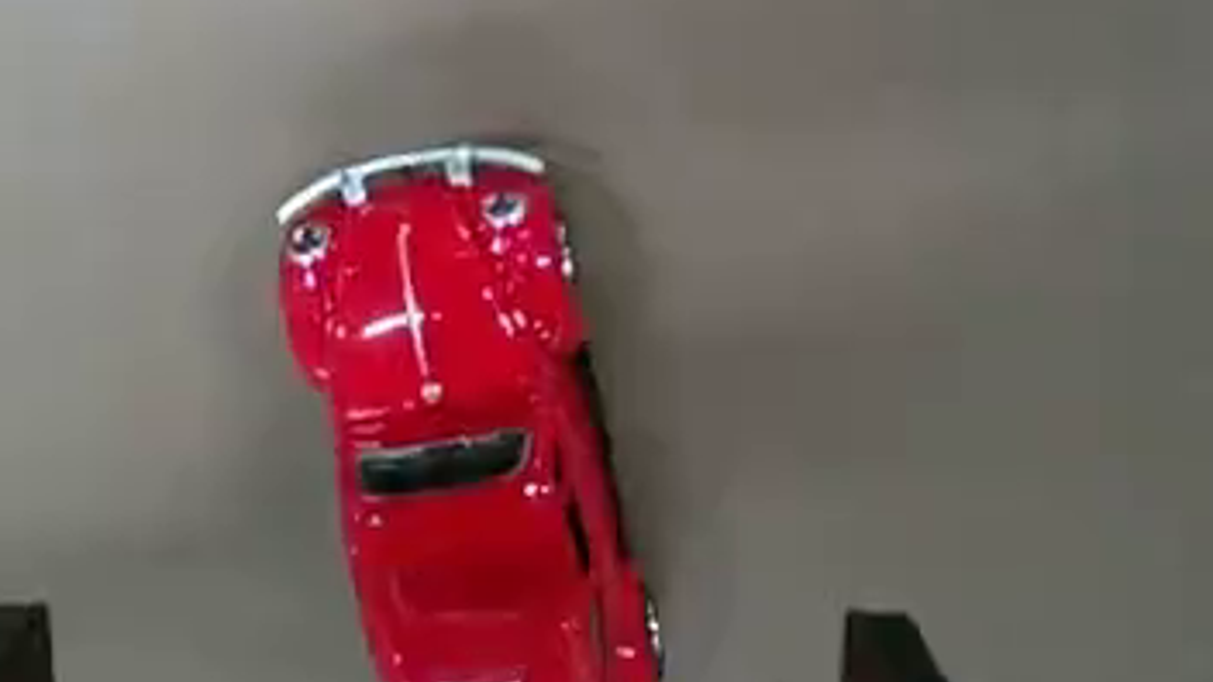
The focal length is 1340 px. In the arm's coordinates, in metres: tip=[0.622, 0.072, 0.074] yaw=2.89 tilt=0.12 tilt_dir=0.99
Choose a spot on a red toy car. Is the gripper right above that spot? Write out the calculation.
Red toy car: pixel (432, 318)
Where the gripper would land: (485, 476)
Gap right in the picture ≈ -0.008 m
Gap up in the picture ≈ 0.022 m
Picture right, in the arm's axes = (cos(yaw), sin(yaw)) = (cos(2.89), sin(2.89)) = (-0.969, 0.249)
Picture up, in the arm's axes = (-sin(yaw), cos(yaw)) = (-0.249, -0.969)
Move = gap right × picture right + gap up × picture up = -0.008 × (-0.969, 0.249) + 0.022 × (-0.249, -0.969) = (0.002, -0.023) m
Target = tip + move = (0.622, 0.072) + (0.002, -0.023) = (0.624, 0.049) m
Distance to move = √(0.002² + (-0.023)²) = 0.023 m
Lined up (within 0.02 m)? 0.023 ≥ 0.02, so no
